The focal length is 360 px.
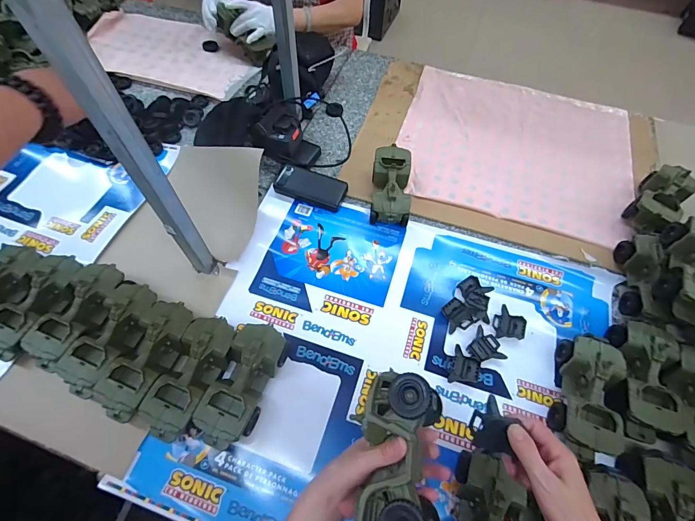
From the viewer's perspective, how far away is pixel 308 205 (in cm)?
79.6

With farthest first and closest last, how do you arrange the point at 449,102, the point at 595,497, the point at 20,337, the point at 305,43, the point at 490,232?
the point at 449,102 → the point at 305,43 → the point at 490,232 → the point at 20,337 → the point at 595,497

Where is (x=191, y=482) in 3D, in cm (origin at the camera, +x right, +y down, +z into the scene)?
(-23.5, 33.3, 53.6)

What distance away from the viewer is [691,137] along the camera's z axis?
86.8 cm

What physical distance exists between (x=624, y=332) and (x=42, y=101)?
3.033ft

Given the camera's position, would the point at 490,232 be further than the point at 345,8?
No

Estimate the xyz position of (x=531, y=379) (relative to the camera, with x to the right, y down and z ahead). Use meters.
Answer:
(0.319, 0.207, 0.628)

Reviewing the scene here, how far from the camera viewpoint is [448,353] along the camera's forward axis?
63.5cm

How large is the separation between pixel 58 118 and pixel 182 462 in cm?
52.0

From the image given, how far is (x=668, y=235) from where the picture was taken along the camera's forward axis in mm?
652

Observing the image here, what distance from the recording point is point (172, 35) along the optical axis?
107.9 cm

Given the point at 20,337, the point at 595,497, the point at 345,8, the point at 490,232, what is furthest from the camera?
the point at 345,8

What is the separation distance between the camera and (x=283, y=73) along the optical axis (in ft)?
2.606

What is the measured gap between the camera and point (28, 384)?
59.3 centimetres

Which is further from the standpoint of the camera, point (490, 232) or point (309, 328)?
point (490, 232)

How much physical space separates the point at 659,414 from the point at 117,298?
0.862 meters

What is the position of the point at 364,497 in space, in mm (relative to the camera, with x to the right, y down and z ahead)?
(16, 222, 337)

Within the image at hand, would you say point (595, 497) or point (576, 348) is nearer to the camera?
point (595, 497)

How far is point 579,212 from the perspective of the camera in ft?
2.557

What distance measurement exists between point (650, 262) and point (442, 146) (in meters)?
0.478

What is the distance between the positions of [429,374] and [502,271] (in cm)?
26.2

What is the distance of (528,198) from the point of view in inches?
31.56

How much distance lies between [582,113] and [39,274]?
1260 mm
